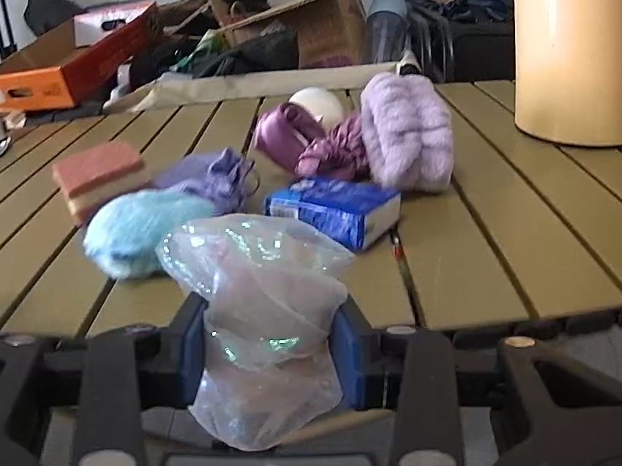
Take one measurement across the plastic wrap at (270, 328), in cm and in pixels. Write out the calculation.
True size ≈ 5.8 cm
Opposite edges: (247, 215), (291, 431)
Apparent size = sqrt((291 - 247)^2 + (431 - 215)^2) = 220 px
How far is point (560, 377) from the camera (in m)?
0.077
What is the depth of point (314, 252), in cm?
14.1
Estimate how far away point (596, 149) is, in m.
0.442
